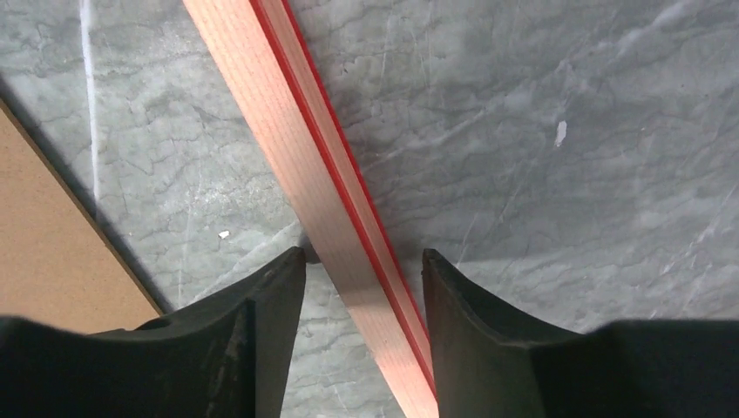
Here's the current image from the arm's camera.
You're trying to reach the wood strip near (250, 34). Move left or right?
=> From the hand's current position, the wood strip near (250, 34) is to the left.
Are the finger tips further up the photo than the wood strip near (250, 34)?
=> No.
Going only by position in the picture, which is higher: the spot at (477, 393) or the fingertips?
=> The fingertips are higher in the picture.
